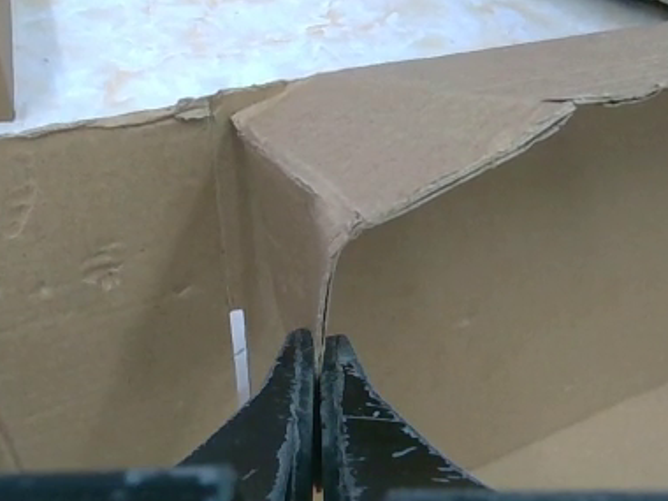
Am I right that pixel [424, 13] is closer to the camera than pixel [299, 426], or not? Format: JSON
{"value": false}
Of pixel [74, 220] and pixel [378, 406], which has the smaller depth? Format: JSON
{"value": "pixel [378, 406]"}
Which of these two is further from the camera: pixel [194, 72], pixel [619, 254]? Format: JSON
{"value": "pixel [194, 72]"}
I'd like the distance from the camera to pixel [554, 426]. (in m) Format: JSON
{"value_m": 0.291}
